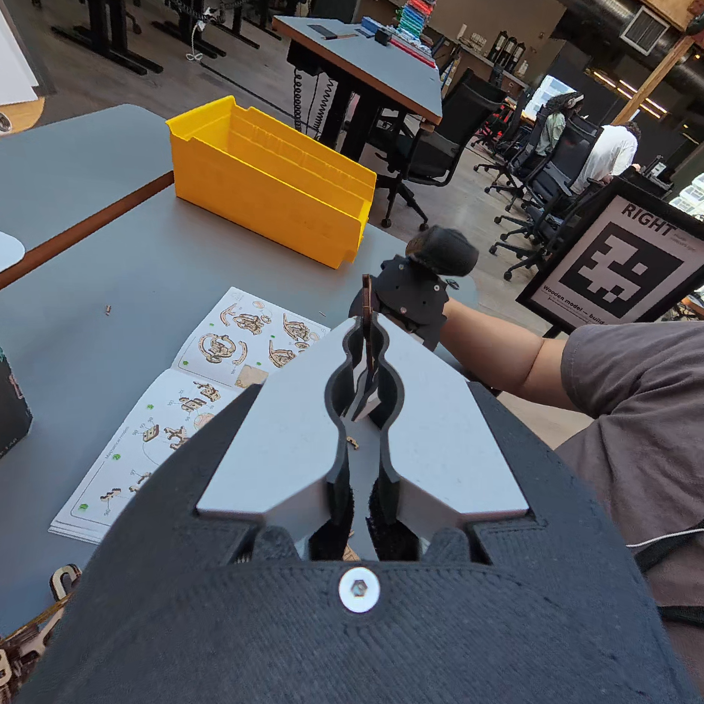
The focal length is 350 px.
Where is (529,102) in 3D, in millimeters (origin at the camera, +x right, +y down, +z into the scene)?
(2570, -3583, 4797)

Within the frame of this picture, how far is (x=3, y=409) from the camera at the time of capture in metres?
0.240

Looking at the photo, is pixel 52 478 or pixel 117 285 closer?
pixel 52 478

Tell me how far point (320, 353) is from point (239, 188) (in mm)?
480

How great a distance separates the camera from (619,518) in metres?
0.325

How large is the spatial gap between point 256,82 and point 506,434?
4338 millimetres

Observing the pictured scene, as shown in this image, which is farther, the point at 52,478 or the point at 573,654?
the point at 52,478

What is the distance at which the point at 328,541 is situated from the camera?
0.299 metres

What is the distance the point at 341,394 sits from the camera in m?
0.102

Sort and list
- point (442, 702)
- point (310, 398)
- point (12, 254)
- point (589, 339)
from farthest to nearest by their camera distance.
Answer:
point (589, 339), point (12, 254), point (310, 398), point (442, 702)

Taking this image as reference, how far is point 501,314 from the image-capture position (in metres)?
2.317

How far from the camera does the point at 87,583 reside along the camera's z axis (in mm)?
57

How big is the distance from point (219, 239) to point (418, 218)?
262.6 centimetres

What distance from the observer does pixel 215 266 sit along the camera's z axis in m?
0.473

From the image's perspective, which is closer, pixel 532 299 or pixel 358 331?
pixel 358 331

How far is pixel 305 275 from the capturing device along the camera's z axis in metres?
0.538

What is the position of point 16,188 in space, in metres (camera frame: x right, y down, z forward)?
(-0.391, -0.192, 0.427)

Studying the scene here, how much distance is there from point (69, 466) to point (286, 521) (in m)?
0.295

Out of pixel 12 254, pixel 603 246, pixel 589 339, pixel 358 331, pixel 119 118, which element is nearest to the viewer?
pixel 358 331

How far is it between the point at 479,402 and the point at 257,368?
1.068 feet

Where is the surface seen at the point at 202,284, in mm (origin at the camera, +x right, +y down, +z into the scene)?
(-186, -85, 445)

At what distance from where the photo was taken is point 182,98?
2.524m

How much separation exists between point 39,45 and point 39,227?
293.9 cm
